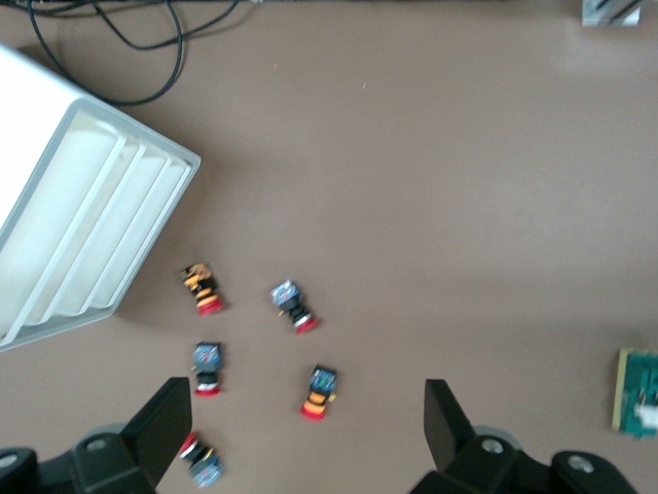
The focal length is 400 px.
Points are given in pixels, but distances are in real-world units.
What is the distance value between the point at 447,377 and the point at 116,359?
0.52m

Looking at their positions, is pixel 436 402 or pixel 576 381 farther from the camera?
pixel 576 381

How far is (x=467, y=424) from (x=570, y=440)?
639 millimetres

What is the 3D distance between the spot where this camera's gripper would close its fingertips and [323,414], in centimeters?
49.2

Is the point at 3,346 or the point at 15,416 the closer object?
the point at 3,346

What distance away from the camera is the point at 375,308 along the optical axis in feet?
2.01

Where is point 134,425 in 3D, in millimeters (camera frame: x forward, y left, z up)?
(116, 58, -51)

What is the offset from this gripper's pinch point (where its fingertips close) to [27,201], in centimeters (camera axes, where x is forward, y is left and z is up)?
(18.1, 25.6, 10.6)

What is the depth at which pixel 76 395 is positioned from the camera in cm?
63.1

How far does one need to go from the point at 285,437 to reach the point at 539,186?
0.55 m

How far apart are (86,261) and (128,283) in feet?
0.42

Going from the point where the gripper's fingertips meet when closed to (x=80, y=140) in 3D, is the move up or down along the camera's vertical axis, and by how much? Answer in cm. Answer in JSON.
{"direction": "up", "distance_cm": 16.5}

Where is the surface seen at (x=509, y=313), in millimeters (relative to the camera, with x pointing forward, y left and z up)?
(608, -271, -95)

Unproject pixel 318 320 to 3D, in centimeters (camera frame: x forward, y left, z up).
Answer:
(61.6, 2.2, -10.7)

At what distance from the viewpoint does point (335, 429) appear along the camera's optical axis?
24.39 inches

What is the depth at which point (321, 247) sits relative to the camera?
2.011ft

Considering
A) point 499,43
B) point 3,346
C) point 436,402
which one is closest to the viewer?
point 436,402

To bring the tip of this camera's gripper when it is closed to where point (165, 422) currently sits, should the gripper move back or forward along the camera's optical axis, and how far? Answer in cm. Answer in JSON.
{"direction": "back", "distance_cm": 3.6}

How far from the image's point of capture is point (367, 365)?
0.61 metres

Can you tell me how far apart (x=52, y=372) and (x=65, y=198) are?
39.3cm

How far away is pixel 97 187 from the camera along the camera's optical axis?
16.30 inches

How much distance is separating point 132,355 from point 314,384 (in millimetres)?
294

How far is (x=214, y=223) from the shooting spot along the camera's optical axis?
2.025 ft

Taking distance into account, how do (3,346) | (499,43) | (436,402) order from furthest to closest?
(499,43), (3,346), (436,402)

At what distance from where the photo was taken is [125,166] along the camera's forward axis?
45.3 centimetres

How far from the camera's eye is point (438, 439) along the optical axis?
0.431 feet
